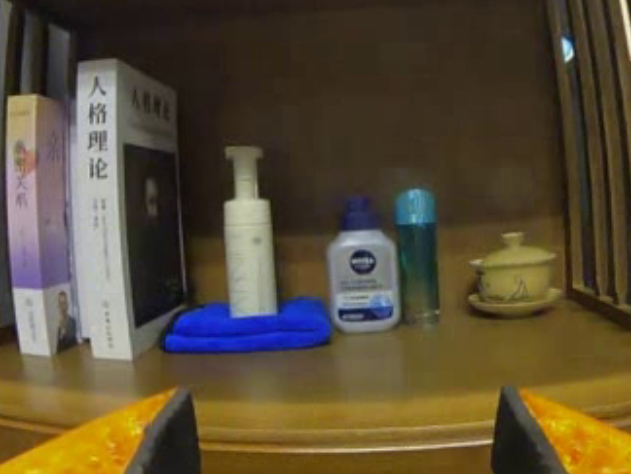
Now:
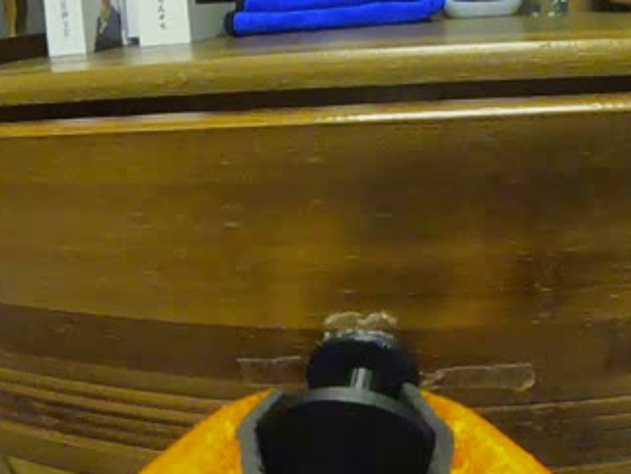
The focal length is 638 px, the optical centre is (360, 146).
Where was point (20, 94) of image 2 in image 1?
[15, 424]
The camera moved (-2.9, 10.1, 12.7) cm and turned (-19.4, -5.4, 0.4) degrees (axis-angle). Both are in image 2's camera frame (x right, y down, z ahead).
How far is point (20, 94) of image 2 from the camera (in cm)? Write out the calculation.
In image 1: (15, 424)
Lens distortion: too large to triangulate
Estimated depth ~ 24.3 cm
